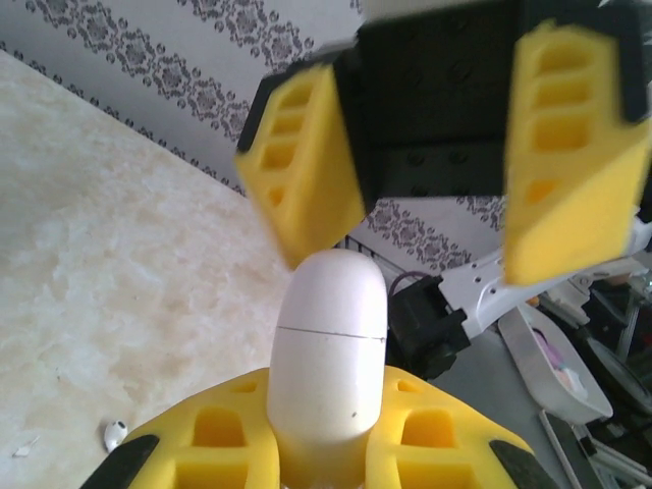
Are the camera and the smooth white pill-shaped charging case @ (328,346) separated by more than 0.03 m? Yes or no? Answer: yes
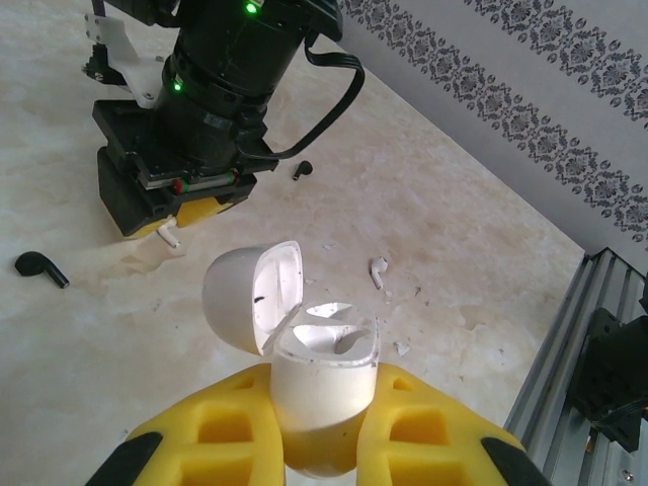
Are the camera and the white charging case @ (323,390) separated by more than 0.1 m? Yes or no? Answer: no
